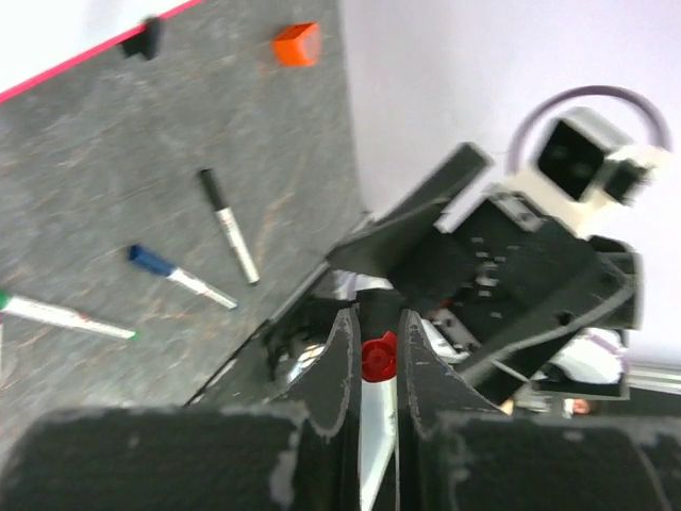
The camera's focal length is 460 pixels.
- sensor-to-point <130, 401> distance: 37.0 centimetres
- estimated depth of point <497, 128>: 72.0 centimetres
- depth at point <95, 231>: 33.6 centimetres
